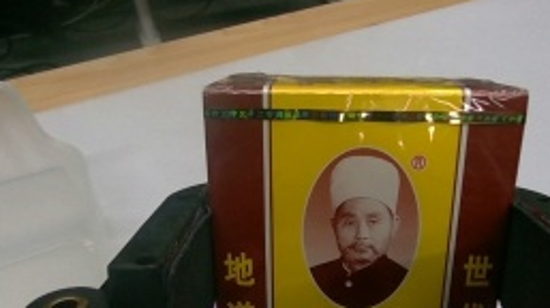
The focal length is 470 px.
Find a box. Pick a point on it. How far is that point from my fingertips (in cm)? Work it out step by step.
Where the fingertips would meet: at (352, 217), depth ≈ 11.2 cm
Box: at (364, 163), depth ≈ 7.8 cm
Forward = object depth − fingertip depth = 7.8 − 11.2 = -3.4 cm
Right of the fingertips ≈ -0.1 cm
Down from the fingertips ≈ -1.1 cm
Distance = √(forward² + right² + down²) = √((-3.4)² + (-0.1)² + (-1.1)²) = 3.6 cm
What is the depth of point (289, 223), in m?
0.081
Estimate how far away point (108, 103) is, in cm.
35.5
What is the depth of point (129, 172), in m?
0.307
